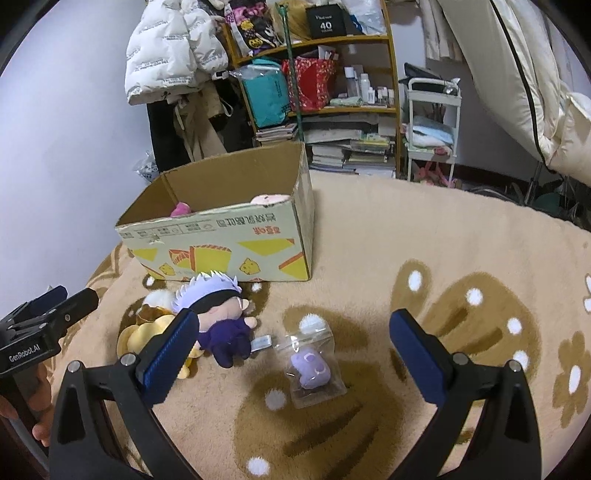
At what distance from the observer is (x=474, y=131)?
2.672ft

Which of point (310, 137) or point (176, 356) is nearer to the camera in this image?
point (176, 356)

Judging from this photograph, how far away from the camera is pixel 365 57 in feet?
2.618

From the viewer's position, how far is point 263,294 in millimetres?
262

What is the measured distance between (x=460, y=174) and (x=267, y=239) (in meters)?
1.338

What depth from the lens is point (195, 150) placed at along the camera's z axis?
1031 mm

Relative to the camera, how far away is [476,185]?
92.9cm

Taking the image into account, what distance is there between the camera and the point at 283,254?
0.766ft

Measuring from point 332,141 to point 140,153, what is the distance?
104.6 cm

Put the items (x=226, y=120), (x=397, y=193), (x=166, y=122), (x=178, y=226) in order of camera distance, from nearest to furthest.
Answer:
(x=178, y=226) → (x=397, y=193) → (x=166, y=122) → (x=226, y=120)

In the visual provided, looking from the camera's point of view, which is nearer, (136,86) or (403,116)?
(136,86)

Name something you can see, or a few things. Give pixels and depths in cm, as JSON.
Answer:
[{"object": "bagged purple toy", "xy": [310, 369], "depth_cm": 18.4}, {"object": "doll", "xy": [218, 314], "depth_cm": 21.5}, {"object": "white cart", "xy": [432, 126], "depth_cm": 70.0}]

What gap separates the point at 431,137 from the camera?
2.176 ft

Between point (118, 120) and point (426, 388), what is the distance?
144.4 cm

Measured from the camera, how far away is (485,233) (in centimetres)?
25.2

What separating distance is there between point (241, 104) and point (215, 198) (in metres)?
0.972

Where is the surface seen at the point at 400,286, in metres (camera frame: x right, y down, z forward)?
(0.118, 0.047, 0.233)

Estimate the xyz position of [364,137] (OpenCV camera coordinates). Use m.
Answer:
(0.320, -0.492, 0.927)
